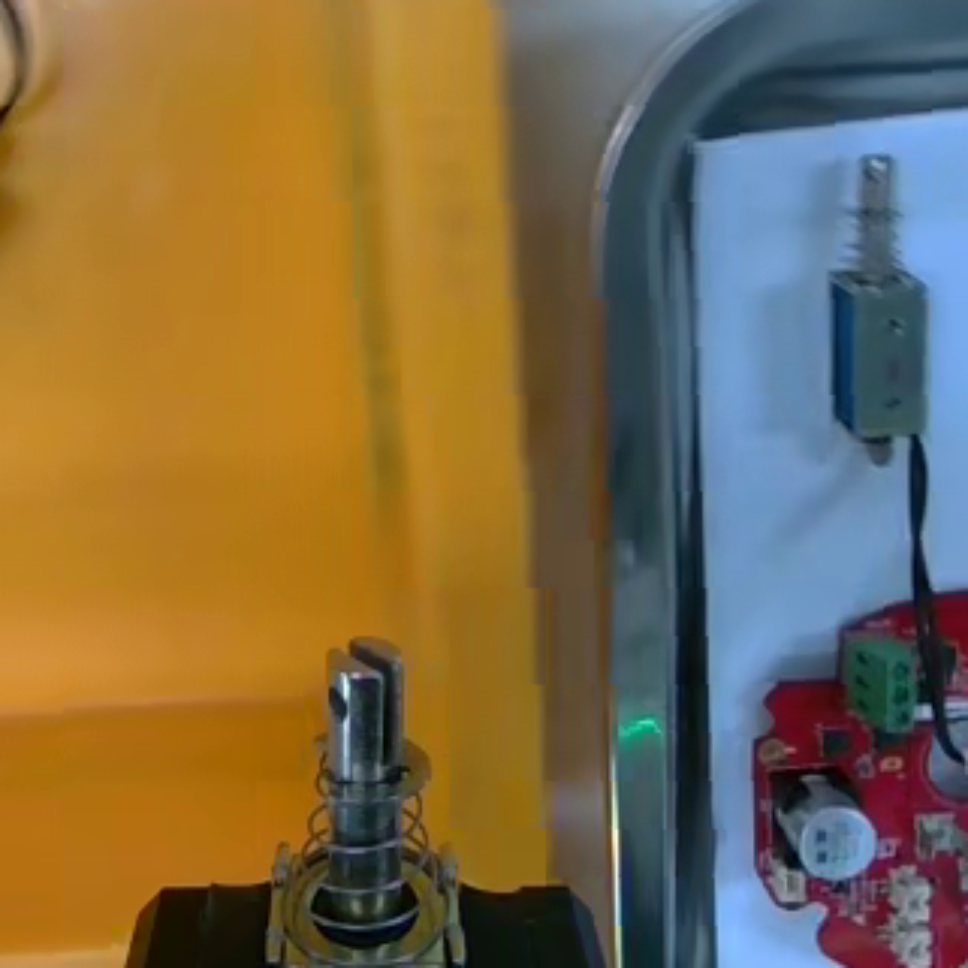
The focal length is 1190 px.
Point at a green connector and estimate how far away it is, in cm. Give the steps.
Location: (876, 680)
Opposite edges: (880, 634), (880, 731)
Apparent size = 731 − 634 = 97 px
Physical size ≈ 1.9 cm
Distance from the camera = focal length × physical size / apparent size = 1190 × 1.9 / 97 = 23.3 cm
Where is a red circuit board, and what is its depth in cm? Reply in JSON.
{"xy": [921, 909], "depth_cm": 25.1}
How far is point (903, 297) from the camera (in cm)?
21.2
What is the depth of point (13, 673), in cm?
25.0
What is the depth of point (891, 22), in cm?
18.5
